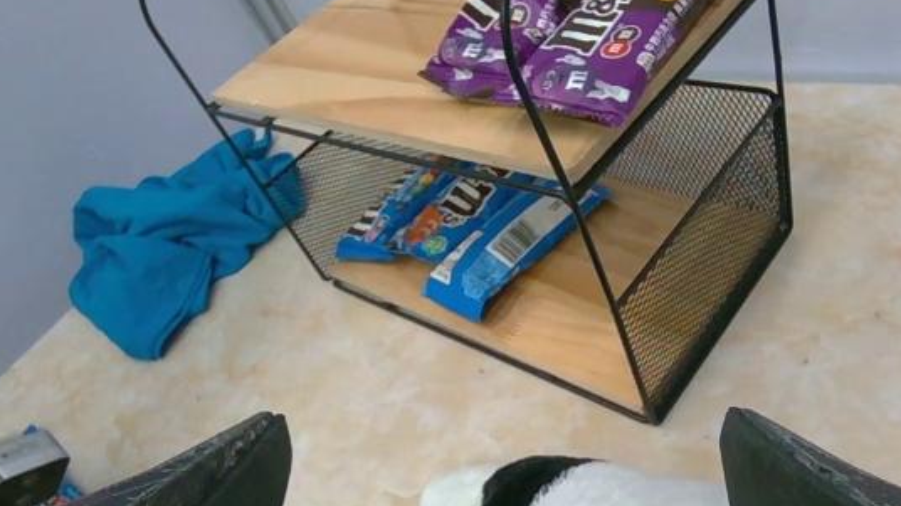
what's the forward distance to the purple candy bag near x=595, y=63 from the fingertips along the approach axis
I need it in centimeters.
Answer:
Around 18.0 cm
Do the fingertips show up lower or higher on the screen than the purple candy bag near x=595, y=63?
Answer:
Lower
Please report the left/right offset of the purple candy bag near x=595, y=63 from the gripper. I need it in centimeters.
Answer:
Right by 3.2 cm
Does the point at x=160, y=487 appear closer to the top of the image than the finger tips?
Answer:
No
